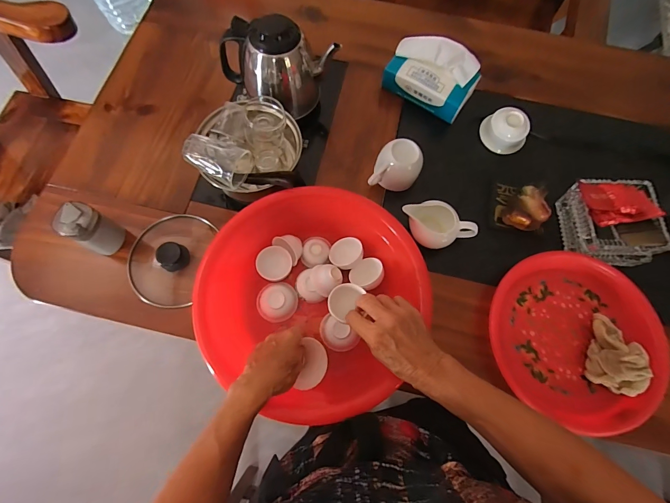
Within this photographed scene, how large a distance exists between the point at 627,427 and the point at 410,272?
14.43 inches

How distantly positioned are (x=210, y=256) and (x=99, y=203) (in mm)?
271

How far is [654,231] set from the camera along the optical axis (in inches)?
20.43

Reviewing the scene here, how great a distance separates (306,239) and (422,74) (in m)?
0.366

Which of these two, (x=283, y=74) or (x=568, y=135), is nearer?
(x=283, y=74)

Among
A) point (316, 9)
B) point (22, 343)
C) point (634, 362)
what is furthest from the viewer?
point (22, 343)

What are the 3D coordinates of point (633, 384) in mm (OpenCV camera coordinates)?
(399, 177, 449)

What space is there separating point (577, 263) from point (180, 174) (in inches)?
26.54

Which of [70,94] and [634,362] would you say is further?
[70,94]

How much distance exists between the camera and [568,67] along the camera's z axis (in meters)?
0.713

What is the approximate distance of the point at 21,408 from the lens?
114.6 centimetres

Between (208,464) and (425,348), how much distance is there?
0.796 ft

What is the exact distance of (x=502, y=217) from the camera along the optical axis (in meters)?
0.577

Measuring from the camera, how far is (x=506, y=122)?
0.608 meters

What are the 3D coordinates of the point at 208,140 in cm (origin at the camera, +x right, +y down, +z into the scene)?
(-18.4, -16.1, 48.7)

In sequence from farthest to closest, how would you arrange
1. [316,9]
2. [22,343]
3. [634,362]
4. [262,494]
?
[22,343] > [316,9] > [634,362] > [262,494]

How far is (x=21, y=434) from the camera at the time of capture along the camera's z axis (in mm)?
1143

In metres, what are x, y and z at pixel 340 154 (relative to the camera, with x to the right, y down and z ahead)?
(0.009, -0.176, 0.610)

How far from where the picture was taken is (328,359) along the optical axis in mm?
482

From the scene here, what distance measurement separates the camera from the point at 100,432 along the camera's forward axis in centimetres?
120.5

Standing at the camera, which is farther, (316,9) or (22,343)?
(22,343)

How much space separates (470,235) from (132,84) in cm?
69.1

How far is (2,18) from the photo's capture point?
2.605ft
